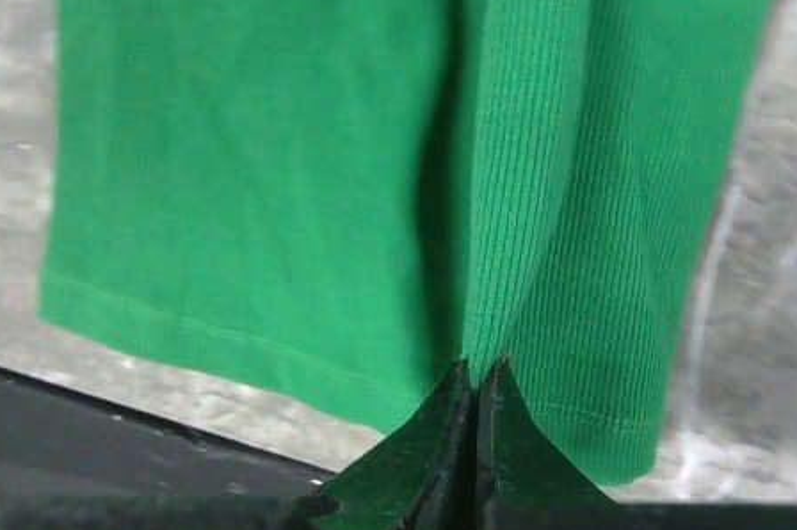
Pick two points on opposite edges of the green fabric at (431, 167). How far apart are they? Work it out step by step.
Actual size ≈ 18.6 cm
Edges: (59, 155), (724, 177)
Apparent size = √((724 - 59)² + (177 - 155)²) = 665 px
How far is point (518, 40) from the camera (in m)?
0.142
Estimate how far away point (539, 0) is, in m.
0.143
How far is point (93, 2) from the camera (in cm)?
18.5
